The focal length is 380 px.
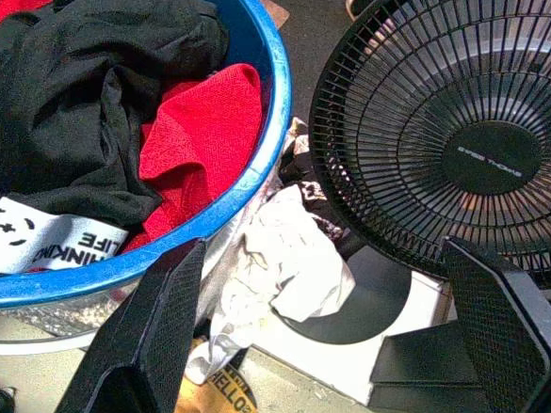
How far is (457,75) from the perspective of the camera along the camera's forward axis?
0.304 metres

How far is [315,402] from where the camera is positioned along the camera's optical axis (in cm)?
70.9

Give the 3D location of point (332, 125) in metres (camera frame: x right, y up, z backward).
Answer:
(0.057, 0.081, -0.377)

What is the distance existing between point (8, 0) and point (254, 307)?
0.516 m

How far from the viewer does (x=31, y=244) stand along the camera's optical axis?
0.171 meters

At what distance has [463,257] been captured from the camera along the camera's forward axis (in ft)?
0.325

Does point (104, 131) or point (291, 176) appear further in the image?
point (291, 176)

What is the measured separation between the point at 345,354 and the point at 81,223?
2.029 feet

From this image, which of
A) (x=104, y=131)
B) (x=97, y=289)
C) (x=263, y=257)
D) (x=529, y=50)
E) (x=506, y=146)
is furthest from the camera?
(x=263, y=257)

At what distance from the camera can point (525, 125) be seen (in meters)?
0.308

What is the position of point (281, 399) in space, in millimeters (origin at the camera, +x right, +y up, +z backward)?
(11, -352, -697)

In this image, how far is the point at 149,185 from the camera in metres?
0.229

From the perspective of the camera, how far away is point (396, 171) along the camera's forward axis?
1.263ft

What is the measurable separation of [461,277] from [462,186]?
0.970 feet

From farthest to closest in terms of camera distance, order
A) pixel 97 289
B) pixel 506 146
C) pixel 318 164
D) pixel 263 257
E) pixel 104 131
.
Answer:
pixel 263 257, pixel 318 164, pixel 506 146, pixel 104 131, pixel 97 289

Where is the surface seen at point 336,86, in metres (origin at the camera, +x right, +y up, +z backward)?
(0.057, 0.112, -0.350)

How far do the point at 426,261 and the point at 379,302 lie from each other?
0.331 m

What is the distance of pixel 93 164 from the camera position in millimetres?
205

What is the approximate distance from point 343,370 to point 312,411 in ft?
0.318

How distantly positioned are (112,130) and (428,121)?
0.262m

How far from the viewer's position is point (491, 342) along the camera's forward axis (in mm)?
84

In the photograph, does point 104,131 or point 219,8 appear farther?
point 219,8

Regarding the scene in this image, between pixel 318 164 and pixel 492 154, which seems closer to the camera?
pixel 492 154
